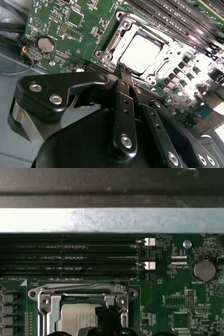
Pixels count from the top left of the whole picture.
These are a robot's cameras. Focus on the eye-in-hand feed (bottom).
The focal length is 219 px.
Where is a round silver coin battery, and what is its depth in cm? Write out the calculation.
Location: (203, 269)
Edges: (194, 265), (215, 275)
Size in the image = √((215 − 194)² + (275 − 265)²) = 23 px
Real size ≈ 2.1 cm
Depth = focal length × real size ÷ size in the image = 219 × 2.1 ÷ 23 = 20.0 cm
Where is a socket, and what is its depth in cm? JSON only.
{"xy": [78, 303], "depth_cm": 19.7}
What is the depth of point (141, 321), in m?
0.204
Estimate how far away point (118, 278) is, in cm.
20.4
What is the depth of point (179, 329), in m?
0.204
